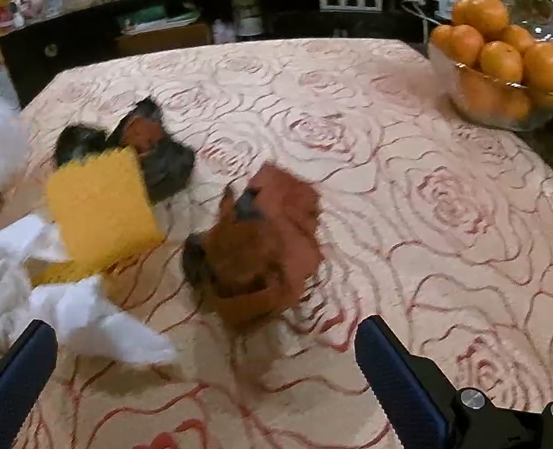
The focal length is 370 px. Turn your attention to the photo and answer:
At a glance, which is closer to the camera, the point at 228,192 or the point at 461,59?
the point at 228,192

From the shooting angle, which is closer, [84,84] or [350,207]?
[350,207]

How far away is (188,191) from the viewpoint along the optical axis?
280mm

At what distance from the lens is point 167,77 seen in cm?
47.6

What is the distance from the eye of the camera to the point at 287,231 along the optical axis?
185 millimetres

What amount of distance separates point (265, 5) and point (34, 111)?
1076mm

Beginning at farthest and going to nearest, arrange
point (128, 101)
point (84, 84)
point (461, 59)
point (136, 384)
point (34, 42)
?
point (34, 42), point (84, 84), point (128, 101), point (461, 59), point (136, 384)

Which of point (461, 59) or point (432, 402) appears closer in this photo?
point (432, 402)

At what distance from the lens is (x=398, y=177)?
11.42 inches

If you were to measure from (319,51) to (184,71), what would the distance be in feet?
0.707

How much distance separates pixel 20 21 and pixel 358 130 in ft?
5.040

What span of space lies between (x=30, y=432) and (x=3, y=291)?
77mm

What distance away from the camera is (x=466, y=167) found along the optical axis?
301 millimetres

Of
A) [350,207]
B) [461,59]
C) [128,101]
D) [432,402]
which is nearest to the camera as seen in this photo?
[432,402]

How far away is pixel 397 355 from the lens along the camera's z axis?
0.298 ft

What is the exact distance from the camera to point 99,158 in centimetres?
19.0

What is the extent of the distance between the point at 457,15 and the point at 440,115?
123 millimetres

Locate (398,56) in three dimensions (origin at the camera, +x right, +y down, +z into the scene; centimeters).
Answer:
(20.5, -26.3, 52.6)

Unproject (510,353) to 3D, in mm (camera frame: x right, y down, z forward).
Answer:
(138, 72, 172)

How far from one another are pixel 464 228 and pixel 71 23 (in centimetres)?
143.0

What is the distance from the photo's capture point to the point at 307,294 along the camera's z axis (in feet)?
0.683

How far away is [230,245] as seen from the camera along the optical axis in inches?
6.51

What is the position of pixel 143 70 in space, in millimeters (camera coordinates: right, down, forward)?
(-199, -243, 511)
